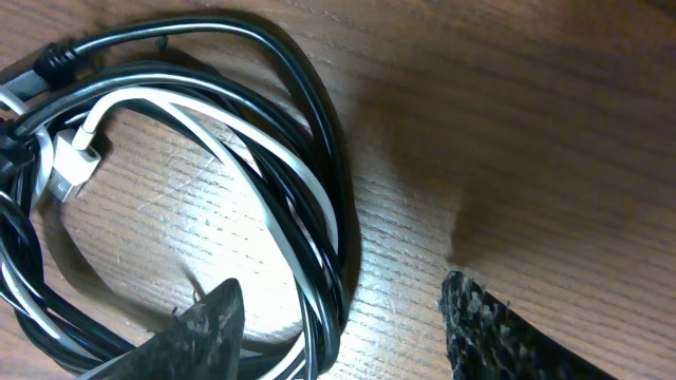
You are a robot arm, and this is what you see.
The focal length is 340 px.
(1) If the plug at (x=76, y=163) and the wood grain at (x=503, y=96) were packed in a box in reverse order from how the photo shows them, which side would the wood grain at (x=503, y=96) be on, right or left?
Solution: Left
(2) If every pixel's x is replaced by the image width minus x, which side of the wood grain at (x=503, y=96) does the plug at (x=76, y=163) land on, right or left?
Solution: Right
